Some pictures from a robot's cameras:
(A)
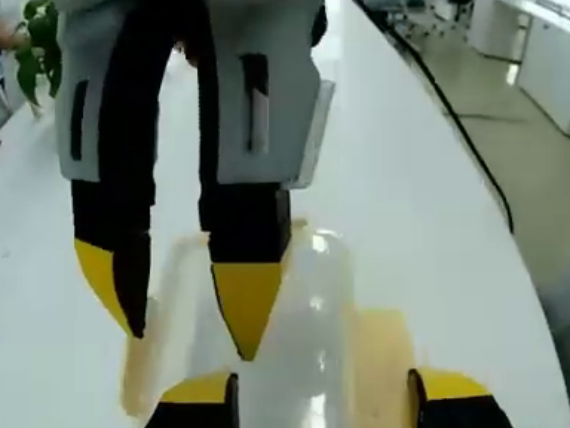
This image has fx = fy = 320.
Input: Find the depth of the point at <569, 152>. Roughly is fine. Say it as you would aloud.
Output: One thousand five hundred thirty-four millimetres
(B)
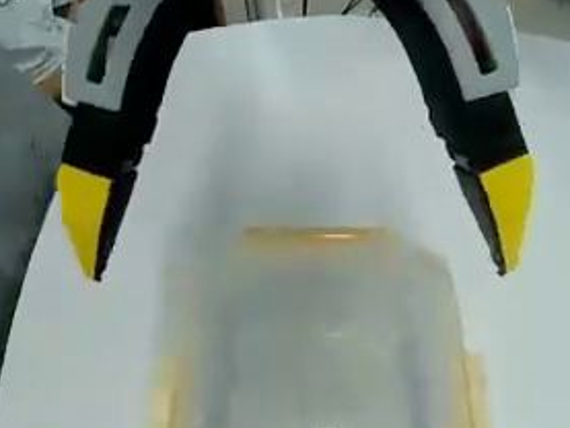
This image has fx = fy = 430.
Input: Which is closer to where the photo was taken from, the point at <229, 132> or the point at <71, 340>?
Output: The point at <71, 340>
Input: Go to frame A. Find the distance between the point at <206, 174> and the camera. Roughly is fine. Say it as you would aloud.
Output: Eighty-six millimetres
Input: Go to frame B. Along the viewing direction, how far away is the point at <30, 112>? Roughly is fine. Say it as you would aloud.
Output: Three hundred seventy-three millimetres
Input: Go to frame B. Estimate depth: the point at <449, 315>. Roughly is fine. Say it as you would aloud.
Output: Two hundred thirty-two millimetres
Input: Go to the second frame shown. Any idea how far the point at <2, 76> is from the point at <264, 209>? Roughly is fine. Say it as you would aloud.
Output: Three hundred two millimetres
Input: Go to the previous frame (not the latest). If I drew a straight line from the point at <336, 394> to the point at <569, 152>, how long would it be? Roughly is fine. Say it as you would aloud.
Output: Two thousand four hundred sixty-seven millimetres
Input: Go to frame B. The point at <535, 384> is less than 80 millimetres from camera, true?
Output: Nope
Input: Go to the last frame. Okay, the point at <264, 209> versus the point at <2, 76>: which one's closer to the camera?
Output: The point at <264, 209>
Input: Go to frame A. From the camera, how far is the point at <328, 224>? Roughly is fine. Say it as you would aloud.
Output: Two hundred seventy-five millimetres
